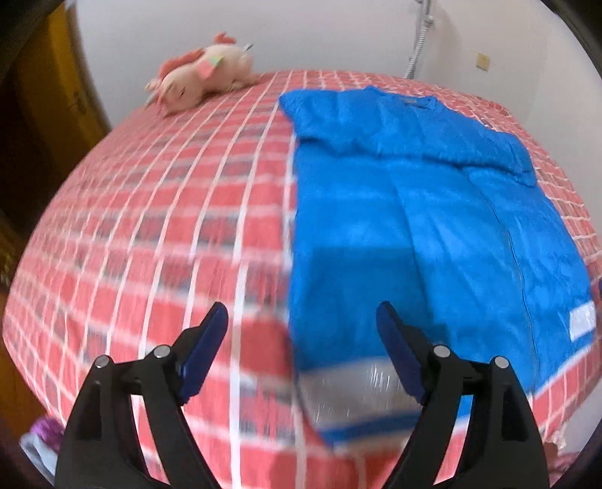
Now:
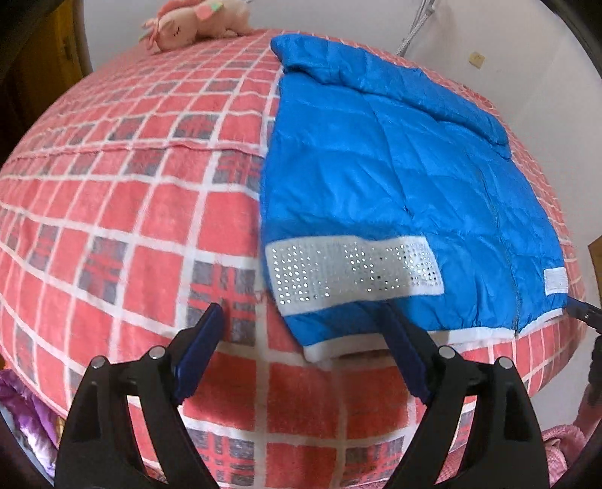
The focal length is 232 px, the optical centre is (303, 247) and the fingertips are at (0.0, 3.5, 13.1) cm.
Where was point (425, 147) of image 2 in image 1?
[449, 223]
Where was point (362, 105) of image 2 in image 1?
[382, 179]
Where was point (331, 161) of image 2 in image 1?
[355, 270]
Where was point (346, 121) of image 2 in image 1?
[367, 209]
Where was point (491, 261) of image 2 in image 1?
[510, 345]
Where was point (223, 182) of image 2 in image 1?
[254, 303]
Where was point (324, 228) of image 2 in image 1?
[350, 355]
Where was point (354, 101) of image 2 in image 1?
[373, 176]
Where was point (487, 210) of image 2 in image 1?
[511, 284]
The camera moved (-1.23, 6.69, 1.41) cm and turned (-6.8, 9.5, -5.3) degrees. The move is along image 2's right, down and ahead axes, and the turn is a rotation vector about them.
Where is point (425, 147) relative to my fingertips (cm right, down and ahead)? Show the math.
In image 1: (449, 223)
Lens distortion: too large to triangulate
Depth by eye ~ 19.5 cm
Right of the camera ~ 12.4 cm
Down from the camera ~ -10.2 cm
From the fingertips = (right, down, depth) - fingertips = (12.4, -10.2, 19.5) - (0.0, 3.5, 13.1) = (12.4, -13.7, 6.4) cm
Would closing now pinch that exact spot? no
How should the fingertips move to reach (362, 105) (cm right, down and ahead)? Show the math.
In image 1: (382, 179)
Lens distortion: too large to triangulate
Depth by eye ~ 22.0 cm
Right of the camera ~ 6.7 cm
Down from the camera ~ -16.1 cm
From the fingertips = (right, down, depth) - fingertips = (6.7, -16.1, 22.0) - (0.0, 3.5, 13.1) = (6.7, -19.6, 8.9) cm
Would closing now pinch that exact spot? no
